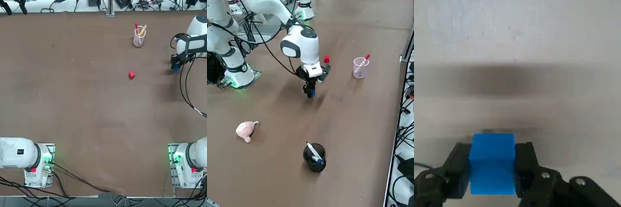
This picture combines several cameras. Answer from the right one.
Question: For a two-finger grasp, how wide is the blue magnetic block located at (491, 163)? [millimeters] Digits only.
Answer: 29

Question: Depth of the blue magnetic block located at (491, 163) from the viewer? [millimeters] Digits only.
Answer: 124

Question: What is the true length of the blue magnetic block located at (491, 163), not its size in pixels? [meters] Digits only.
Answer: 0.043

